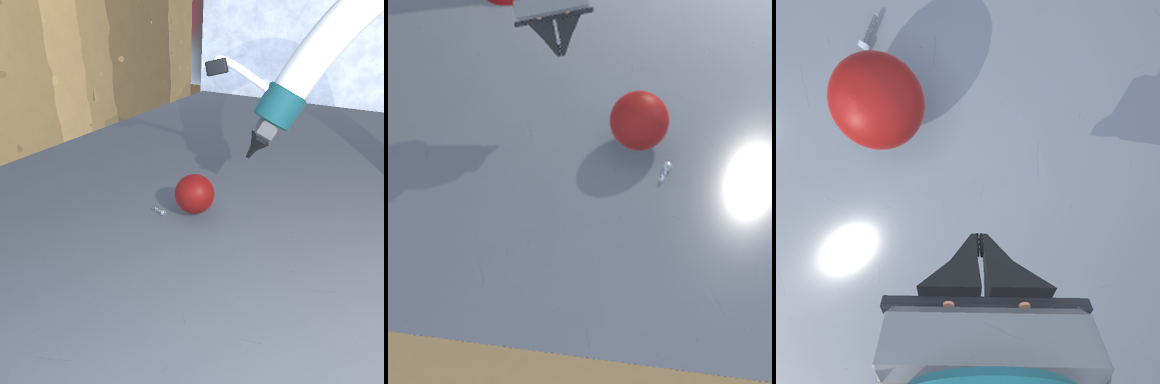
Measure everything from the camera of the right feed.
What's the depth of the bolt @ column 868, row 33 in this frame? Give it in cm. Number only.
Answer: 20.1
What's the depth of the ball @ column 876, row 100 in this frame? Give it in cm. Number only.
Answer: 15.2
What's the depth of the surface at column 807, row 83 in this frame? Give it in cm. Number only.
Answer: 22.2
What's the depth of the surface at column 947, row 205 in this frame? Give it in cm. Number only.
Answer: 23.7
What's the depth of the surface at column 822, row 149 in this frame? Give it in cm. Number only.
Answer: 23.6
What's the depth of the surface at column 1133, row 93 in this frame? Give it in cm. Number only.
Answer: 19.8
